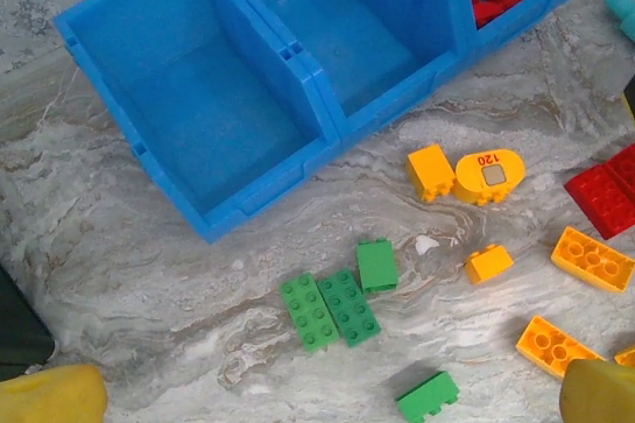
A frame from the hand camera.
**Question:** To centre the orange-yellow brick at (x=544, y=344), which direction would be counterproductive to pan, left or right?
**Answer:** left

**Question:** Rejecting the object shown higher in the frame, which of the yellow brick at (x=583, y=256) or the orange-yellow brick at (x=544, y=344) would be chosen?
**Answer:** the orange-yellow brick

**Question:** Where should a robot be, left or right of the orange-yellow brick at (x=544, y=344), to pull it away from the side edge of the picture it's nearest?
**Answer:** left

